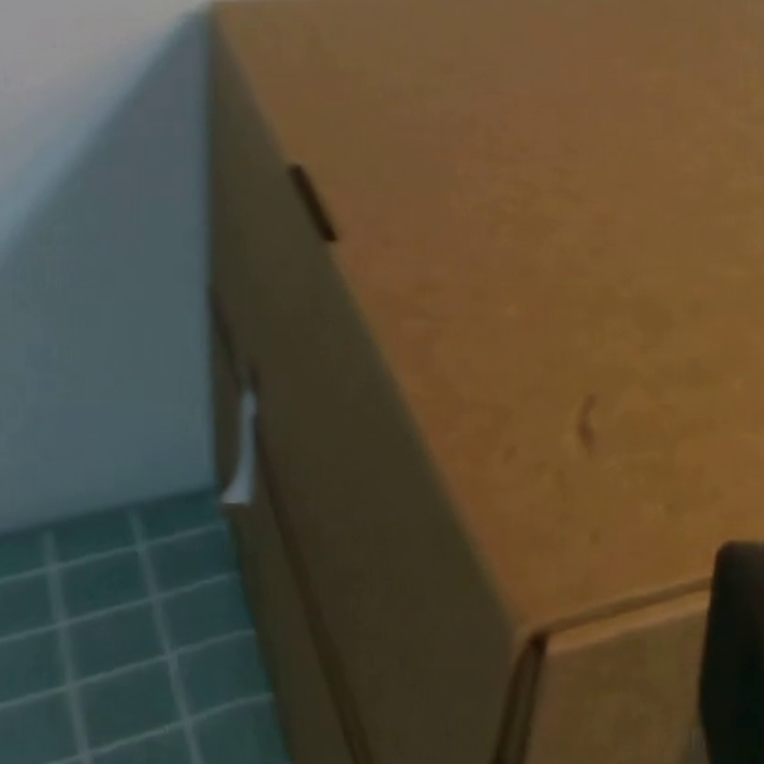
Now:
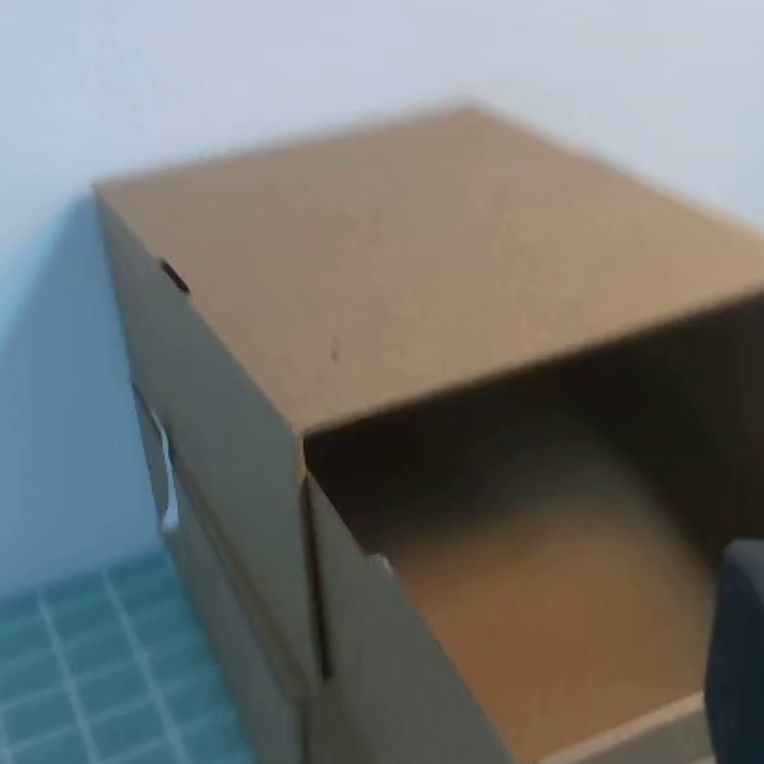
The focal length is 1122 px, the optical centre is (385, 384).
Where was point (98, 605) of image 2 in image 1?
[122, 565]
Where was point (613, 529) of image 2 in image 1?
out of view
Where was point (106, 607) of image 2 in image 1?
[131, 569]
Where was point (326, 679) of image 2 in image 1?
out of view
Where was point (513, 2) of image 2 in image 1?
out of view
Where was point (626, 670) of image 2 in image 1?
out of view
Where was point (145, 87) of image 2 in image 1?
out of view
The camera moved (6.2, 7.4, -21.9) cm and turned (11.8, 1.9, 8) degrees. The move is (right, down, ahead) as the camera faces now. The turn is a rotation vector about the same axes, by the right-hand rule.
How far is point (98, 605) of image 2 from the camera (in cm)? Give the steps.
Same point in image 1: (122, 565)
Lens distortion: small
With the camera's turn undone = (122, 565) rotated by (-11.8, -1.9, -8) degrees = (112, 857)
Disparity in y = 857 - 605 = 252 px
Pixels from centre = 857 - 384 = 473 px
Depth = (focal length * move down - pixels from centre * move ahead) / disparity = (1122 * 7.4 - 473 * (-21.9)) / 252 = (8302.8 - (-10358.7)) / 252 = 18661.5 / 252 = 74.1 cm
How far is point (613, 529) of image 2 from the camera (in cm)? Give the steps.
Same point in image 1: out of view, so can't triangulate
Depth by eye ≈ 63.8 cm
